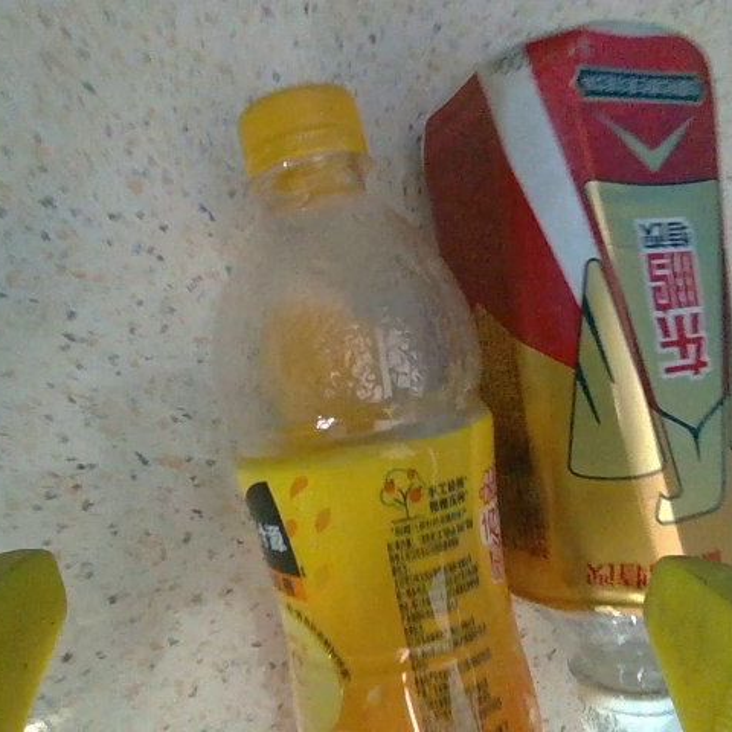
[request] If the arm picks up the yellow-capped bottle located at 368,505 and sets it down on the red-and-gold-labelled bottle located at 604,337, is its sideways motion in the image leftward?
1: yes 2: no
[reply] 2
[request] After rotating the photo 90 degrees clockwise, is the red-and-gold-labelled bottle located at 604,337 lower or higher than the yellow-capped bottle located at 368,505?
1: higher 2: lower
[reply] 2
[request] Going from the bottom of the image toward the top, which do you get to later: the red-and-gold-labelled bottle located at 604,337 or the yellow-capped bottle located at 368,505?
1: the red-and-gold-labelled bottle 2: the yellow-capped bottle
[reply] 1
